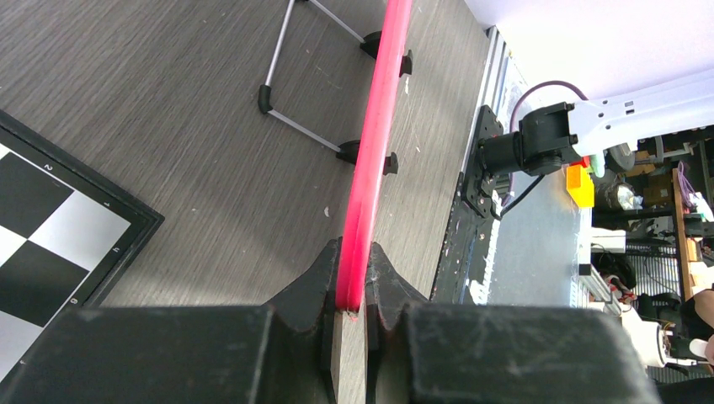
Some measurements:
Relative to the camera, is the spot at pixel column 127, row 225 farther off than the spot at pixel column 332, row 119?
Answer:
No.
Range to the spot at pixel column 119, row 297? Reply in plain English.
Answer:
Looks like 24.1 cm.
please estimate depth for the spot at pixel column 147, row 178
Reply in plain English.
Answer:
It's about 26.3 cm away.
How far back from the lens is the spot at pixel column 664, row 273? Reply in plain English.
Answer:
Around 306.7 cm.
